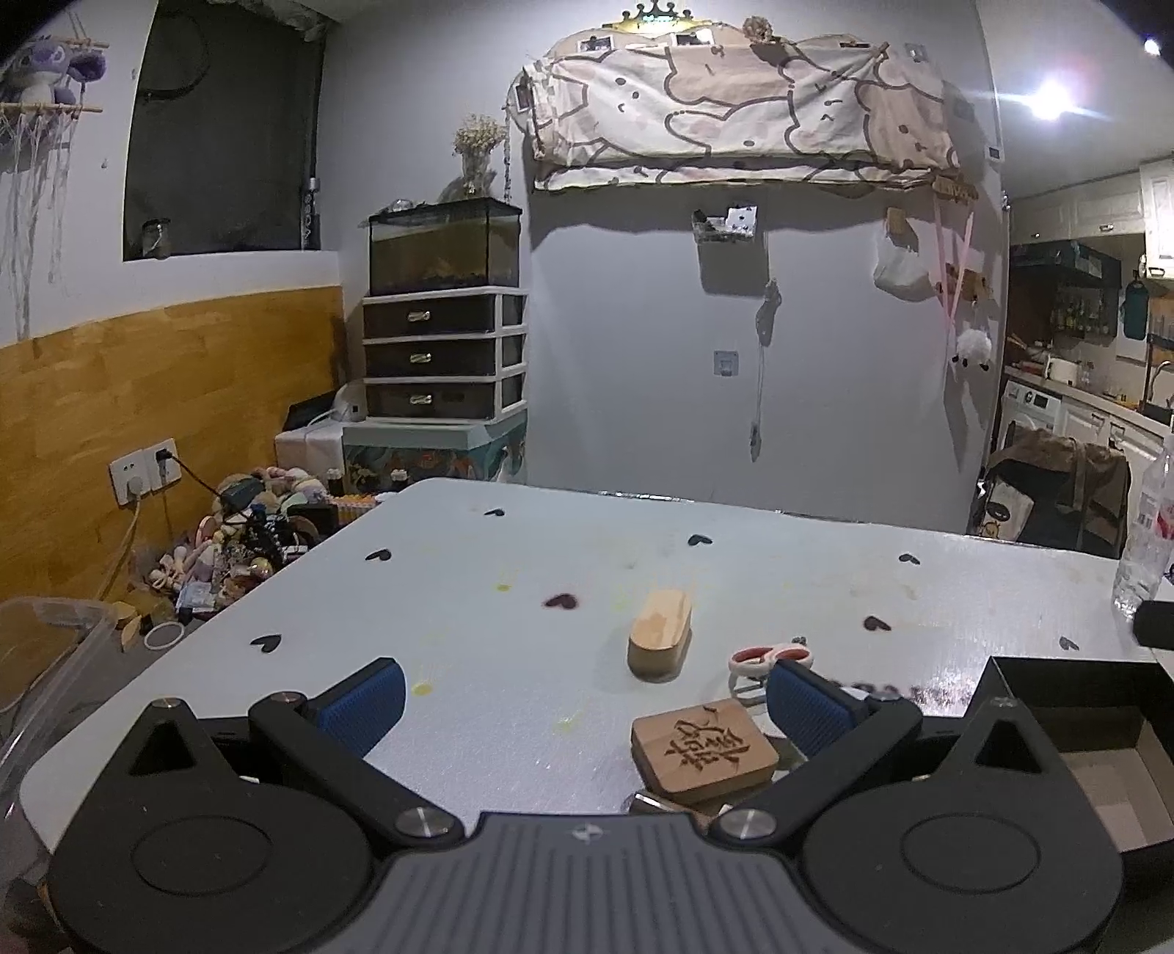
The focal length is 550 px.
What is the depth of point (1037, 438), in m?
0.91
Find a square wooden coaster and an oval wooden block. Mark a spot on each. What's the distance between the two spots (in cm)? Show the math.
Square wooden coaster: at (704, 749), depth ≈ 30.2 cm
Oval wooden block: at (661, 635), depth ≈ 40.1 cm
Offset in the image plane ≈ 5.4 cm
Depth offset = 40.1 - 30.2 = 9.9 cm
Straight-line distance = sqrt(offset in the image plane^2 + depth offset^2) = sqrt(5.4^2 + 9.9^2) = 11.3 cm
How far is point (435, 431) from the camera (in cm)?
106.4
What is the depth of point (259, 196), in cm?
99.3
